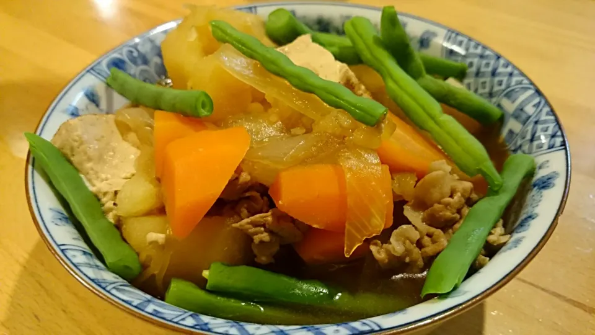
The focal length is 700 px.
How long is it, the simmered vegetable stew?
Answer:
Roughly 6.1 inches at its longest.
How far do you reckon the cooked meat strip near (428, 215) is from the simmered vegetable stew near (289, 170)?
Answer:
Approximately 1.8 inches.
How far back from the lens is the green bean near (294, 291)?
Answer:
Depth: 8.4 inches.
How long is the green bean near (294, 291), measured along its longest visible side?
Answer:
That's around 2.4 inches.
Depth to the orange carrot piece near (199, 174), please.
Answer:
8.1 inches from the camera.
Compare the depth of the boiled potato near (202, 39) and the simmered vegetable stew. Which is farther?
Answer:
It would be the boiled potato.
